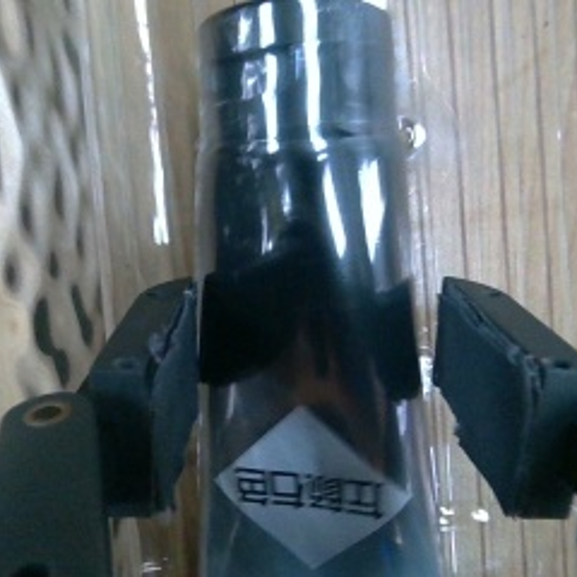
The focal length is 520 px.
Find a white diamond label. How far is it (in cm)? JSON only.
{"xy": [301, 484], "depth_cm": 8.2}
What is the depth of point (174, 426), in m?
0.08
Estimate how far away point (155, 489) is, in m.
0.07
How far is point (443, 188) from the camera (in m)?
0.12
